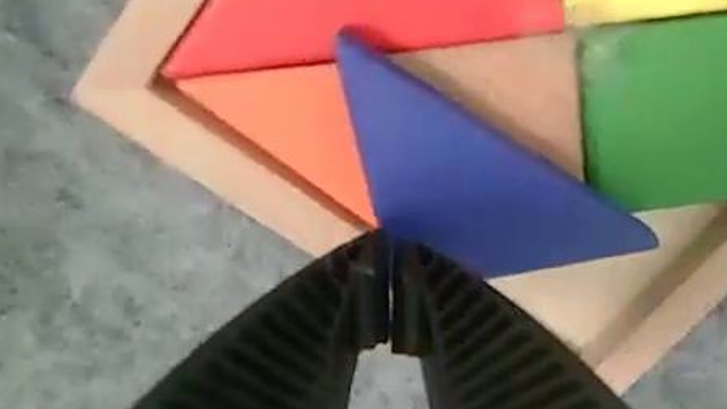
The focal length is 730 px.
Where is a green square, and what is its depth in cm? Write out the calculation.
Position in the image: (687, 109)
Edge pixels: (680, 16), (698, 203)
Span in pixels = √((698 - 680)² + (203 - 16)²) = 188 px
Physical span ≈ 3.6 cm
Distance = focal length · physical span / span in pixels = 730 · 3.6 / 188 = 14.0 cm
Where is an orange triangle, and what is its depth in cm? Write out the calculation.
Position in the image: (281, 131)
Edge pixels: (271, 155), (335, 66)
Span in pixels = √((335 - 271)² + (155 - 66)²) = 110 px
Physical span ≈ 2.0 cm
Distance = focal length · physical span / span in pixels = 730 · 2.0 / 110 = 13.3 cm
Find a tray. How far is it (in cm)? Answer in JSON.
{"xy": [128, 99], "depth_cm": 12.7}
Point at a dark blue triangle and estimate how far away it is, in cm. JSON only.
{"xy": [467, 178], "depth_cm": 12.9}
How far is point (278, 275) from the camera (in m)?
0.148
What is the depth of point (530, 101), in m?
0.131
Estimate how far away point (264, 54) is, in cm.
12.4
